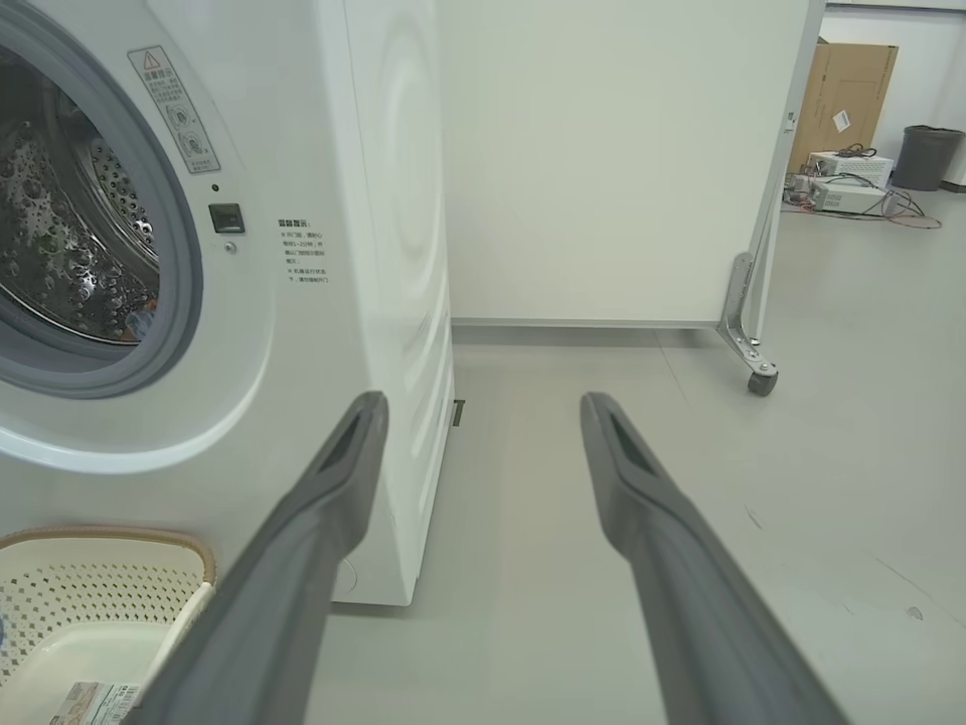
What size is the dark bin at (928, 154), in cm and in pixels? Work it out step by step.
Real span: about 26.4 cm
Edges: (919, 189), (935, 128)
Apparent span = sqrt((935 - 919)^2 + (189 - 128)^2) = 63 px
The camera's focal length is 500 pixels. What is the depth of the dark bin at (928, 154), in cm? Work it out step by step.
Distance = focal length * real span / apparent span = 500 * 26.4 / 63 = 209.5 cm
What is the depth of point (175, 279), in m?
0.38
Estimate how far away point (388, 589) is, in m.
0.55
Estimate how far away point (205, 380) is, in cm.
43.3
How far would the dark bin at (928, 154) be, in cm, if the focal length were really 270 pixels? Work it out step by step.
Distance = focal length * real span / apparent span = 270 * 26.4 / 63 = 113.1 cm
